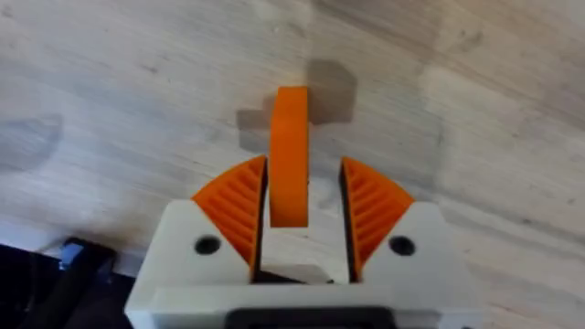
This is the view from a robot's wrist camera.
the surface at (248, 226)-the surface at (330, 149) closer to camera: surface at (248, 226)
the surface at (90, 55) vs the surface at (142, 253) nearer: surface at (90, 55)
the surface at (330, 149) → the surface at (170, 297) length (inches): 6.3
farther target (the surface at (170, 297), the surface at (362, 90)): surface at (362, 90)
the surface at (440, 260) depth (inches): 5.4
distance the surface at (142, 253) to the surface at (440, 260) (inches): 11.2
real distance the surface at (90, 55) to the surface at (248, 226) (inches): 6.1
